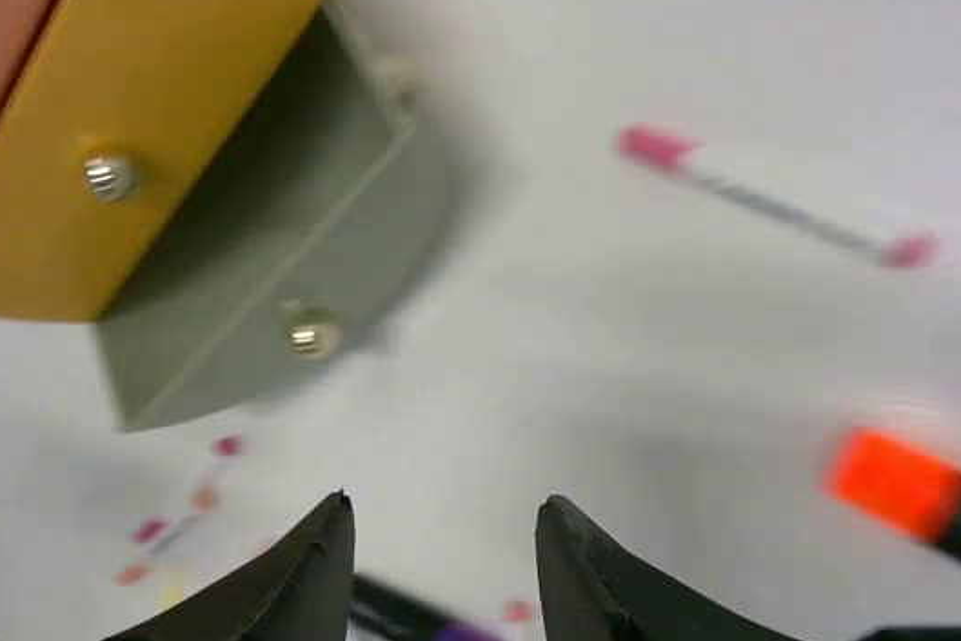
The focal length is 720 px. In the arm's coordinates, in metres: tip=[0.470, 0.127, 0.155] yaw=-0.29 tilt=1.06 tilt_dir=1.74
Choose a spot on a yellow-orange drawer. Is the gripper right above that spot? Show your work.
Yellow-orange drawer: at (157, 53)
Spot straight below the gripper: (713, 472)
Gap right in the image ≈ -0.150 m
Gap up in the image ≈ 0.158 m
Image right, in the arm's axes = (cos(yaw), sin(yaw)) = (cos(-0.29), sin(-0.29)) = (0.958, -0.286)
Image up, in the arm's axes = (-sin(yaw), cos(yaw)) = (0.286, 0.958)
Move = gap right × image right + gap up × image up = -0.150 × (0.958, -0.286) + 0.158 × (0.286, 0.958) = (-0.099, 0.194) m
Goal = tip + move = (0.470, 0.127) + (-0.099, 0.194) = (0.371, 0.321) m
Length of the move = √((-0.099)² + 0.194²) = 0.218 m
Lined up (within 0.02 m)? 0.218 ≥ 0.02, so no
